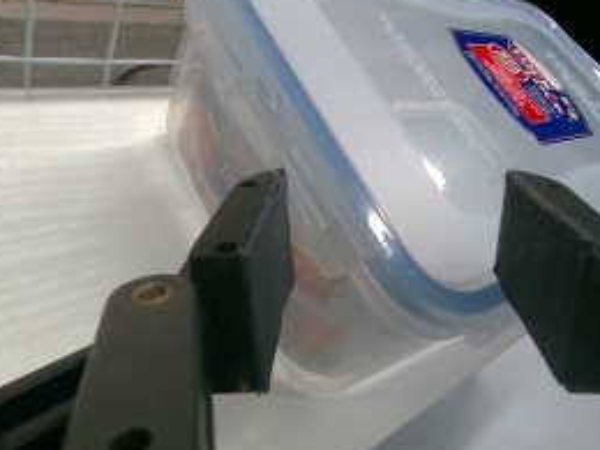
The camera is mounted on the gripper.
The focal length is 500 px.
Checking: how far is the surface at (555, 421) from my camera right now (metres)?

I'd estimate 0.443 m.

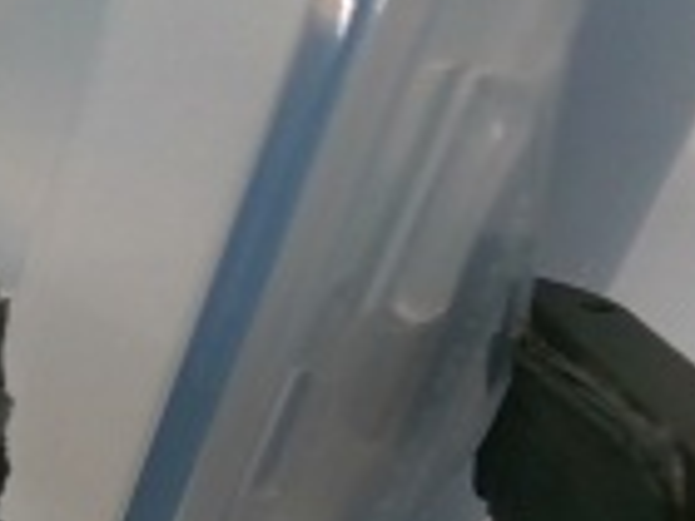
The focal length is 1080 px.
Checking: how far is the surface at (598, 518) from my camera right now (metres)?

I'd estimate 0.083 m.

